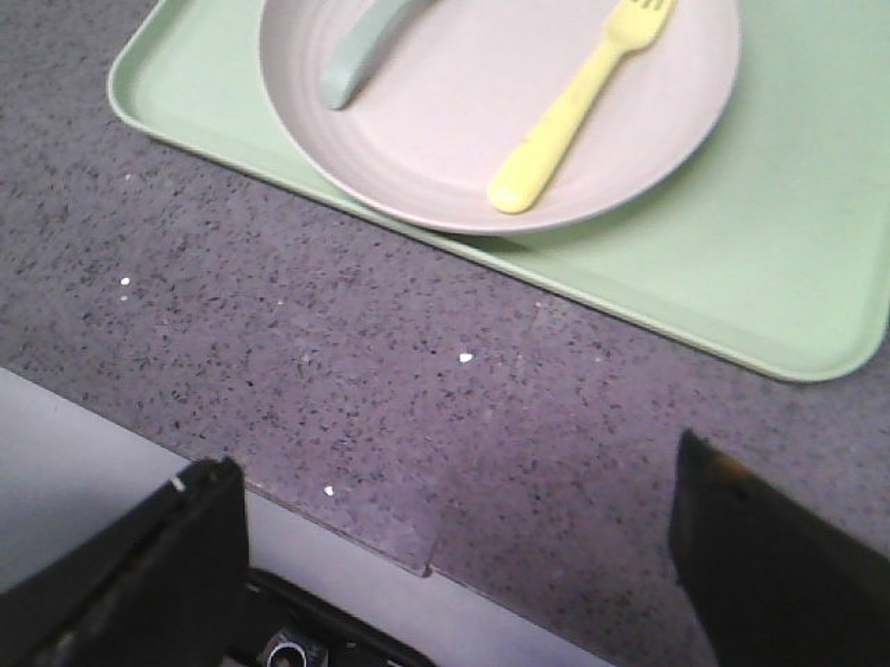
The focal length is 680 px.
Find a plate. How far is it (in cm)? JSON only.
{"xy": [467, 77], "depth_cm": 35.1}
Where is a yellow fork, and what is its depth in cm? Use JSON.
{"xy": [634, 21], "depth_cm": 35.0}
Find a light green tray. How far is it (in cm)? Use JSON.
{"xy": [753, 257], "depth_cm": 30.4}
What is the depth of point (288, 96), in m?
0.326
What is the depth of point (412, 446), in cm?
28.5
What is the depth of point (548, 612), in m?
0.259
